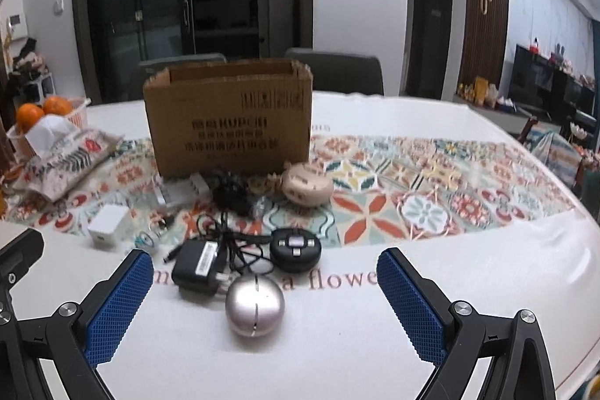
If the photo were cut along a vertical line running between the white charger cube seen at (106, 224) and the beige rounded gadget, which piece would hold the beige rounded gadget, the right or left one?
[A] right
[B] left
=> A
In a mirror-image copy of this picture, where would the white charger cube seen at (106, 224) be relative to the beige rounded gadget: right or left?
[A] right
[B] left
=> A
